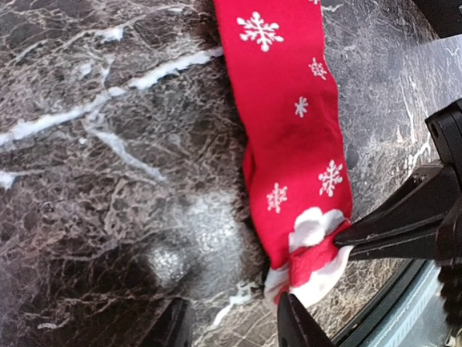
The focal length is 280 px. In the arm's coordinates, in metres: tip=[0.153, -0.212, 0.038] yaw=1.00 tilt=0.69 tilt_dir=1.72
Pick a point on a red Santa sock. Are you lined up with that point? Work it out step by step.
Red Santa sock: at (268, 9)
Spot straight below the gripper: (198, 278)
Error right in the image ≈ 0.035 m
Error up in the image ≈ 0.132 m
Image right, in the arm's axes = (cos(yaw), sin(yaw)) = (cos(1.00), sin(1.00)) = (0.540, 0.841)
Image up, in the arm's axes = (-sin(yaw), cos(yaw)) = (-0.841, 0.540)
Move = error right * image right + error up * image up = 0.035 * (0.540, 0.841) + 0.132 * (-0.841, 0.540) = (-0.092, 0.101) m
Target = tip + move = (0.153, -0.212) + (-0.092, 0.101) = (0.061, -0.111) m
Length of the move = sqrt((-0.092)^2 + 0.101^2) = 0.137 m
Lined up (within 0.02 m)? 0.137 >= 0.02, so no
